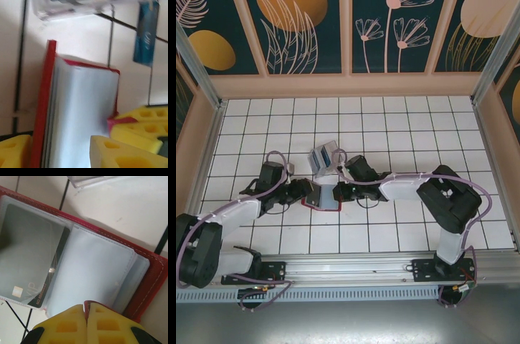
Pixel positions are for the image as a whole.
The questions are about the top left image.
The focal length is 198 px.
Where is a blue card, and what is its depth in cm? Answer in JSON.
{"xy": [146, 31], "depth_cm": 24.2}
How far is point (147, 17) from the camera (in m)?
0.240
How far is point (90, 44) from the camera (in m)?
0.174
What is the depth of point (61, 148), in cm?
14.1
